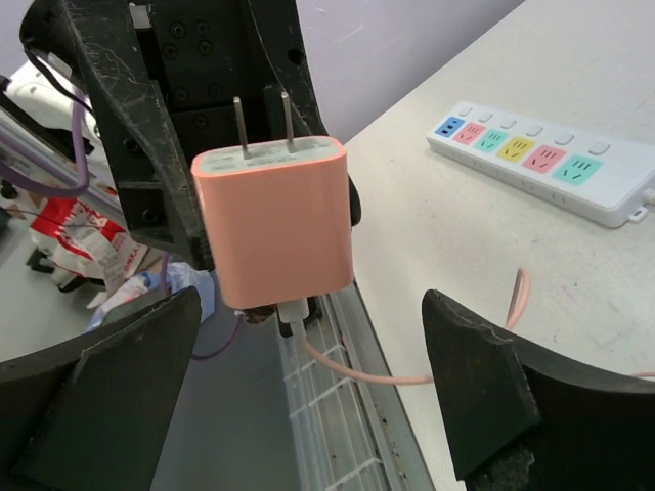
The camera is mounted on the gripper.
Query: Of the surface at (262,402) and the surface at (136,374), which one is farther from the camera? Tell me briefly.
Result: The surface at (262,402) is farther.
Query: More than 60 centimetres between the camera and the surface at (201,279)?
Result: Yep
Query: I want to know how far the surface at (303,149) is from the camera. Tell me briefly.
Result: 11.4 centimetres, roughly.
